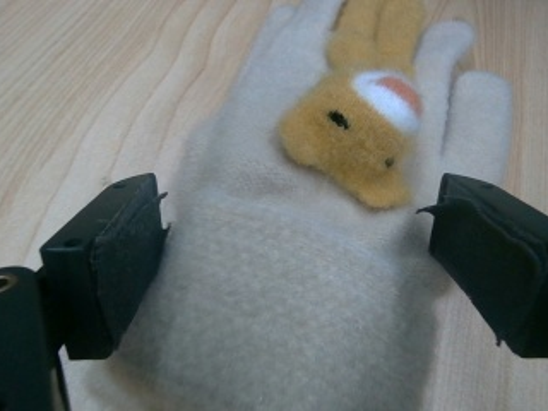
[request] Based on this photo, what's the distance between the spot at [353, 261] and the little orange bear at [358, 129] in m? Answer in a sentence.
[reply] The spot at [353, 261] and the little orange bear at [358, 129] sit about 0.032 meters from each other.
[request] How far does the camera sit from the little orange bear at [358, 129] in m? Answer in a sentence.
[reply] The distance between the lens and the little orange bear at [358, 129] is 0.092 meters.
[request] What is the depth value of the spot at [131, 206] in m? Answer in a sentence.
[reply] The depth of the spot at [131, 206] is 0.077 meters.
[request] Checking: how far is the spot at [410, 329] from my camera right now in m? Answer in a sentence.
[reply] Measured from the camera, the spot at [410, 329] is 0.077 meters away.
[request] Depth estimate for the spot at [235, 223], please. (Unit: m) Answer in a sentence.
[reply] Relative to the camera, the spot at [235, 223] sits at a depth of 0.084 meters.
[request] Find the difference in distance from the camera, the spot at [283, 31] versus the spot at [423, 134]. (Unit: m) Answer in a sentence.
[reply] Relative to the spot at [423, 134], the spot at [283, 31] is further back by 0.021 meters.
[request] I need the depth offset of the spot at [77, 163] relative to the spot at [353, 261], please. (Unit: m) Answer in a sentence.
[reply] Seen from the camera, the spot at [77, 163] lies further off than the spot at [353, 261] by about 0.056 meters.
